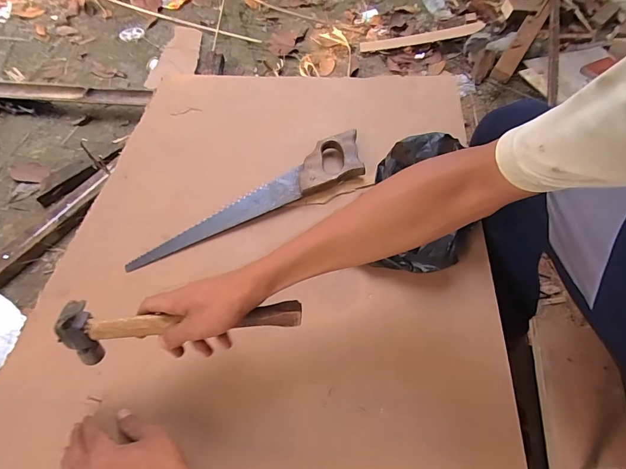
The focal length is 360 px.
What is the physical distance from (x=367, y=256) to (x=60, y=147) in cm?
121.4

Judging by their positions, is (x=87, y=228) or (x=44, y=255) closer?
(x=87, y=228)

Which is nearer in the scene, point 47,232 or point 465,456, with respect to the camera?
point 465,456

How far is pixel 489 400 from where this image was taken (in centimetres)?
41.2

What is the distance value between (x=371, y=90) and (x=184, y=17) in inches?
47.70

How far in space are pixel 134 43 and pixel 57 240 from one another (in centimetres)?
91.9

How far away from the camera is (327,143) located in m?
0.636

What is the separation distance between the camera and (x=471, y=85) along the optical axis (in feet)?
4.210

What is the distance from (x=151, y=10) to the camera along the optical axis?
1586mm

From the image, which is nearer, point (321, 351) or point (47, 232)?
point (321, 351)

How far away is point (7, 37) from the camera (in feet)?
4.828

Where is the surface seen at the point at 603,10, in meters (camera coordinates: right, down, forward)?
(1.275, -0.982, 1.506)

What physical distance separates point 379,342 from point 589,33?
5.823ft

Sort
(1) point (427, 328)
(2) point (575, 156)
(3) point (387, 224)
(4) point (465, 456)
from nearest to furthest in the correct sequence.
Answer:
(2) point (575, 156) → (3) point (387, 224) → (4) point (465, 456) → (1) point (427, 328)

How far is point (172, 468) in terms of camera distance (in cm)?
35.5

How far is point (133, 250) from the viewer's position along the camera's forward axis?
563mm

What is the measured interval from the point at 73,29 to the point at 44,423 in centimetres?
166.0

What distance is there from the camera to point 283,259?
35.2cm

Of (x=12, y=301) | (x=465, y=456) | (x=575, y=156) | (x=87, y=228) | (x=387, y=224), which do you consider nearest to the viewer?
(x=575, y=156)

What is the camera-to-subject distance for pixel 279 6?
5.139ft

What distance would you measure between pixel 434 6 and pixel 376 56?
52.1 cm

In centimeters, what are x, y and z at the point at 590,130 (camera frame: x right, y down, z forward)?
(19.5, -7.3, 24.2)

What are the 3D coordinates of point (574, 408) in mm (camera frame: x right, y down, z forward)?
(338, 224, 445)
